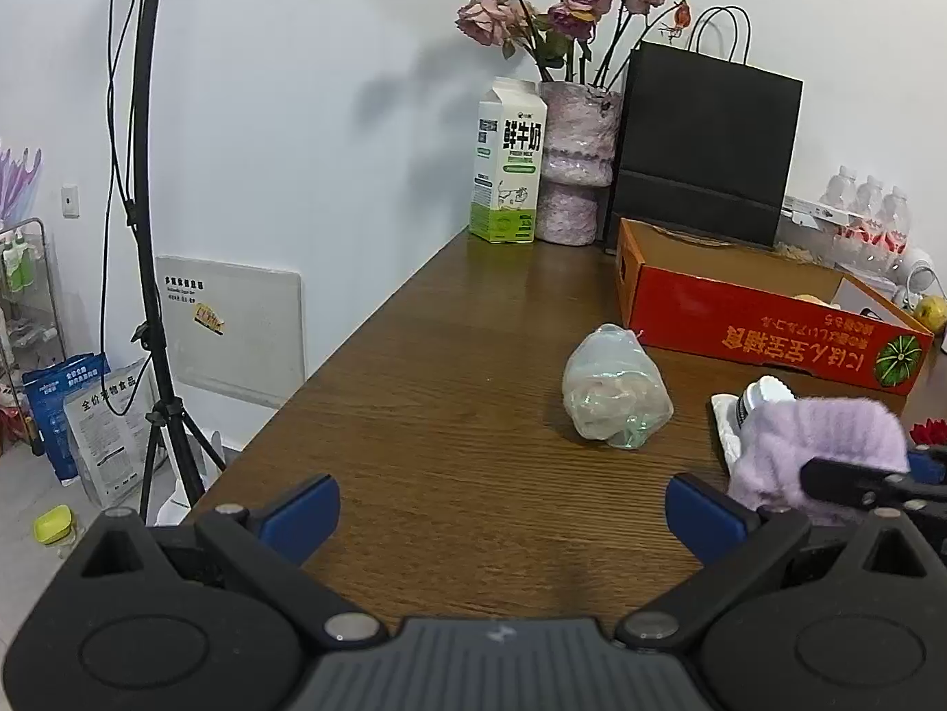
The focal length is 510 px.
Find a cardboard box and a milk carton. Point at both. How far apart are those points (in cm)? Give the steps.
Cardboard box: at (690, 295), depth ≈ 41.0 cm
Milk carton: at (511, 112), depth ≈ 63.5 cm
Offset in the image plane ≈ 30.9 cm
Depth offset = 63.5 - 41.0 = 22.5 cm
Distance = sqrt(offset in the image plane^2 + depth offset^2) = sqrt(30.9^2 + 22.5^2) = 38.2 cm
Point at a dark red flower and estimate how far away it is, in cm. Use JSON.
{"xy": [934, 431], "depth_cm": 29.0}
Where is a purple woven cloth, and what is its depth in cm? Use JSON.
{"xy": [854, 431], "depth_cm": 18.7}
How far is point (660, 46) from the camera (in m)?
0.617
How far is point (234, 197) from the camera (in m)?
0.925
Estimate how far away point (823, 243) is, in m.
0.683
